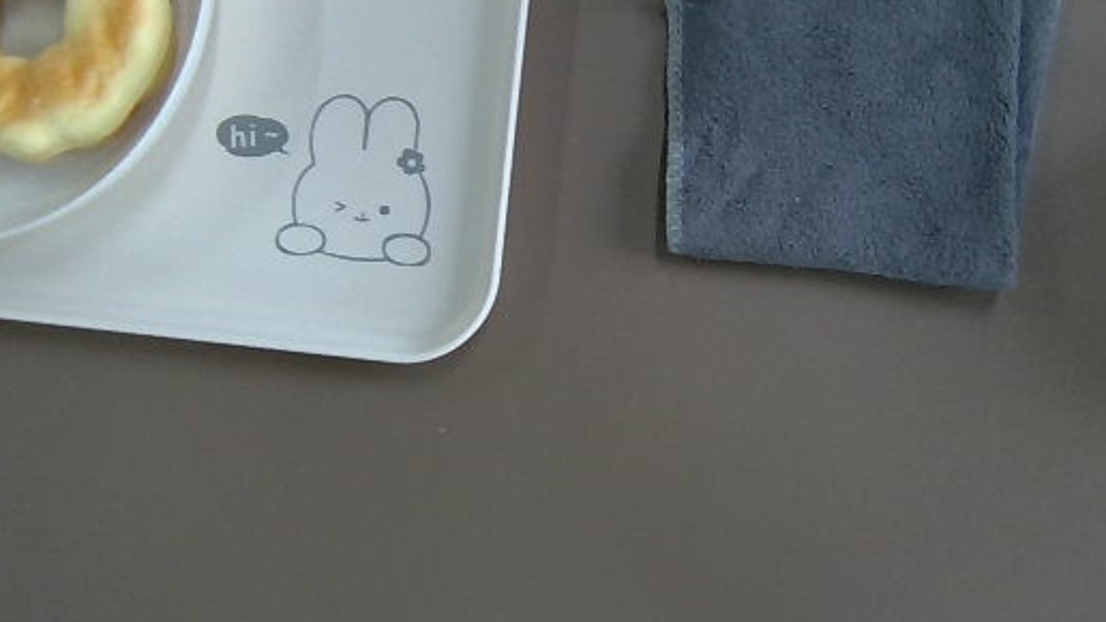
If the camera wanted to lean toward the drawn rabbit, which way would it lean, left or right? Answer: Left.
With col = 1 - int(2 * x / width), which index would the drawn rabbit get, column 0 or column 1? Answer: Column 1.
